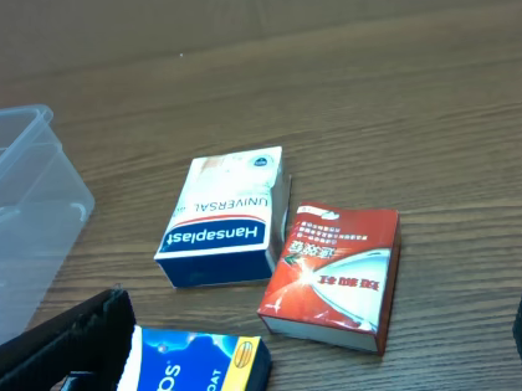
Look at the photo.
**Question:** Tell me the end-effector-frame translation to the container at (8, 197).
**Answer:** 213 mm to the left, 62 mm down and 165 mm forward

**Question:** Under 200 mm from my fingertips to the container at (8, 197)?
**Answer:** No

